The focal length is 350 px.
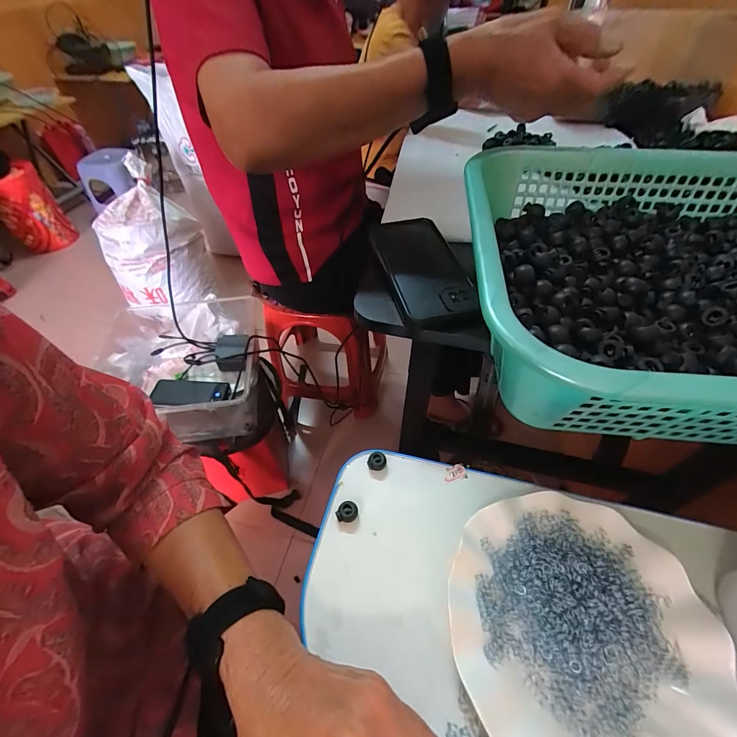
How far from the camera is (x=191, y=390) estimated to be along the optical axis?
0.777m

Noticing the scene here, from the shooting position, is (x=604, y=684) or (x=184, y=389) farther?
(x=184, y=389)

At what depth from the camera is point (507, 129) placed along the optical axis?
614mm

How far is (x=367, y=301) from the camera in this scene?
1.181ft

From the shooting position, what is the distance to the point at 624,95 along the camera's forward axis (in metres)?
0.637

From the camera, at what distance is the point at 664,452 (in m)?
0.438

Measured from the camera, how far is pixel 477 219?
0.255 meters

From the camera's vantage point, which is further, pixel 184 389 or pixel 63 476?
pixel 184 389

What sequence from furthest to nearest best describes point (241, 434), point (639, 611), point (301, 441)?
1. point (301, 441)
2. point (241, 434)
3. point (639, 611)

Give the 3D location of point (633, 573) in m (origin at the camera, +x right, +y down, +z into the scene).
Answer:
(0.204, 0.158, 0.270)

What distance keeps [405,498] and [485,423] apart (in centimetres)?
20.9

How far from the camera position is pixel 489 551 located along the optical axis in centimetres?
28.3

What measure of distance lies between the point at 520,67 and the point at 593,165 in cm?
12.3

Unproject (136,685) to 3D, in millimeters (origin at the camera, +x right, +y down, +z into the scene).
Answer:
(-201, 275, 305)

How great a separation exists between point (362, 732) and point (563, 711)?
5.77 inches

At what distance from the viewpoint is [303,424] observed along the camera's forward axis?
3.675ft

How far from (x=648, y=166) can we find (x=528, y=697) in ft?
1.523

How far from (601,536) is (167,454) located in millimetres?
377

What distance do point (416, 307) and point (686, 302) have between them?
0.701 feet

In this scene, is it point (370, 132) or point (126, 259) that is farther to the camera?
point (126, 259)

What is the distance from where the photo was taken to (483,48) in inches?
12.73

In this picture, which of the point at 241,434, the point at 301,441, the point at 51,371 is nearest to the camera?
the point at 51,371

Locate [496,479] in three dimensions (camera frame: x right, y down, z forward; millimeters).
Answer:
(124, 107, 340)
